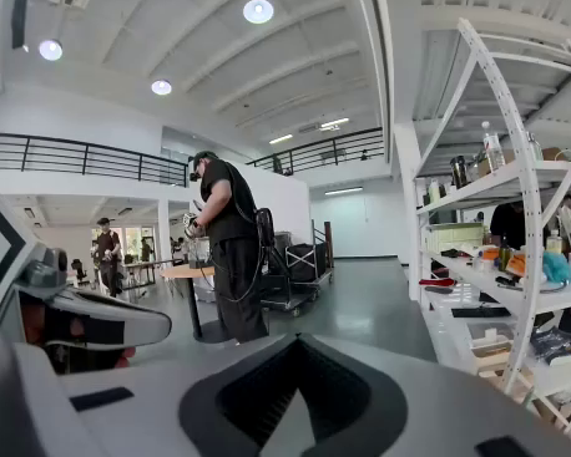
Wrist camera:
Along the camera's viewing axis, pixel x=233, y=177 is 1186 mm out.
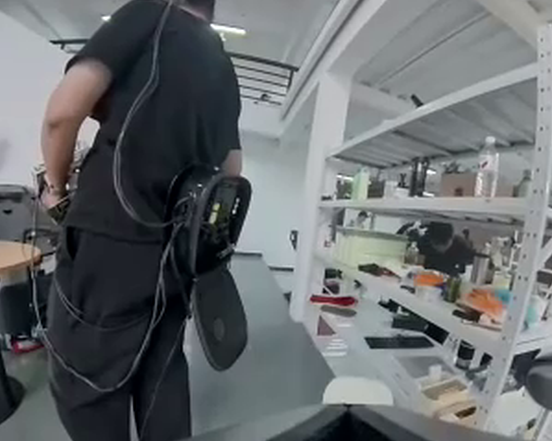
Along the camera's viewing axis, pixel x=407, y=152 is 1836 mm out.
